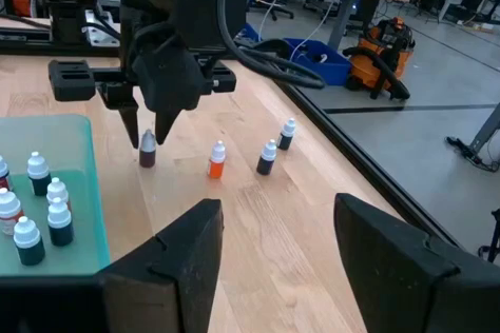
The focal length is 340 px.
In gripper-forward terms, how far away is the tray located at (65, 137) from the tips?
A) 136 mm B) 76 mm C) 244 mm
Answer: C)
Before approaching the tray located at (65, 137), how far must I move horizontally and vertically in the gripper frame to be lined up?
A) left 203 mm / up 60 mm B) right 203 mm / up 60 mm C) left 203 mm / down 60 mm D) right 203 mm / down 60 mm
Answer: C)
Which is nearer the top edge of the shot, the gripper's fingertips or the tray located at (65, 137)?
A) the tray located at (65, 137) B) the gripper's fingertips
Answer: A)
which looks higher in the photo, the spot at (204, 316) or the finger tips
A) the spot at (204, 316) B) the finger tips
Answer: B)
